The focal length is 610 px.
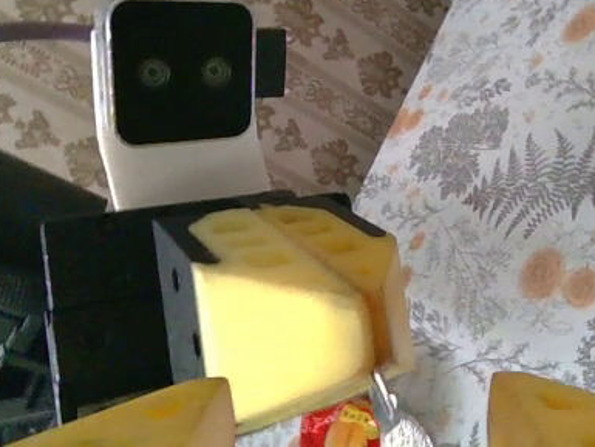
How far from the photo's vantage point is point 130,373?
0.174 m

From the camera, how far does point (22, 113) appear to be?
2.314 ft

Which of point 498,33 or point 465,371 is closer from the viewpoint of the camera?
point 465,371

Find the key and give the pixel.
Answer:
(399,446)

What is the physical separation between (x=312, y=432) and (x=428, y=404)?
9.8 cm

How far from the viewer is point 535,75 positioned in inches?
21.11

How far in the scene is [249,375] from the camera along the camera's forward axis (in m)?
0.123

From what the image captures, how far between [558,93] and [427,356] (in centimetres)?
25.0

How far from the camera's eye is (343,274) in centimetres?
12.6

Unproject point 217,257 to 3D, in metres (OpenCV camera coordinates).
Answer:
(-0.017, 0.007, 0.133)

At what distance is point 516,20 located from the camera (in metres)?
0.605

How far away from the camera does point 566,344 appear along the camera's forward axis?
38.2cm

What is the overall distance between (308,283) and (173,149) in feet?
0.264

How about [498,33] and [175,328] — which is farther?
[498,33]

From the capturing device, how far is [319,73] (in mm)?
809

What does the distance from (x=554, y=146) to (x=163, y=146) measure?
383 millimetres

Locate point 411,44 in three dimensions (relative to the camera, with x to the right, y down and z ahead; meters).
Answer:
(0.165, -0.260, 0.847)

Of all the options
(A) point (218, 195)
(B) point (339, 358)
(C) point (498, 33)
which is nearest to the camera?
(B) point (339, 358)
